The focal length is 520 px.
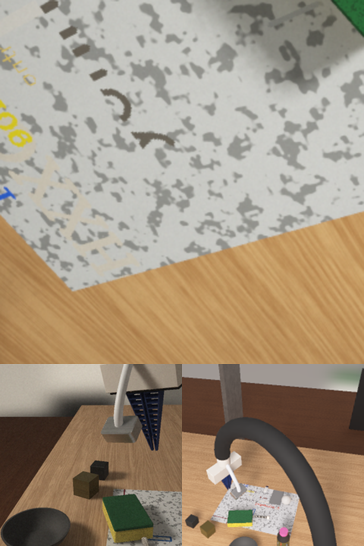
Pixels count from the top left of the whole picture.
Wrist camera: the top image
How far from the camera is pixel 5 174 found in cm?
25.6

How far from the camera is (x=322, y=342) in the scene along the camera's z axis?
26.4 centimetres

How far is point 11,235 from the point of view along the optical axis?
0.927 ft

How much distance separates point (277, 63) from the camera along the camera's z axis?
0.590ft

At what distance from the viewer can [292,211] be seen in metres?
0.22

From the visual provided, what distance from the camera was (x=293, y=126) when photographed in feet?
0.63

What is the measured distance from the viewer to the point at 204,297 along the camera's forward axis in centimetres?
26.9

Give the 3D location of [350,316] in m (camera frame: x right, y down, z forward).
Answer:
(0.081, 0.065, 0.246)

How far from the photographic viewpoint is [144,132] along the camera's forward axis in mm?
217

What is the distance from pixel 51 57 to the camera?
209mm
